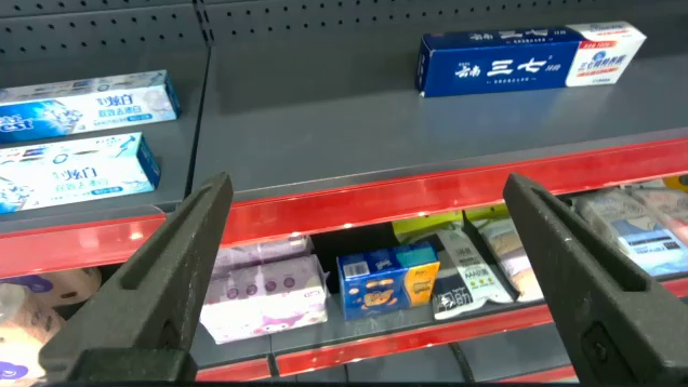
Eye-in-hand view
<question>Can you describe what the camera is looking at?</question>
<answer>The view shows grey store-style shelving with red strips along the front edges, stocked with boxes and packaged goods. The upper shelf is mostly empty apart from a few long boxes, while the lower one holds soft packs, a box and bags. Two dark gripper fingers reach in from the bottom of the picture.</answer>
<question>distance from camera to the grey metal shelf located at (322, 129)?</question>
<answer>Approximately 368 mm</answer>
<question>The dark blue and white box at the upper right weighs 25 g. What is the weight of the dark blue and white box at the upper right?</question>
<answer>25 g</answer>
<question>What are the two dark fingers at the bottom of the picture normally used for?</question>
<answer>They are used to grip and pick up objects.</answer>
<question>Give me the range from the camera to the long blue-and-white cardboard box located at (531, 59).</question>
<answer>Approximately 380 mm</answer>
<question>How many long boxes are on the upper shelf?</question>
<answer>There are three long boxes on the upper shelf.</answer>
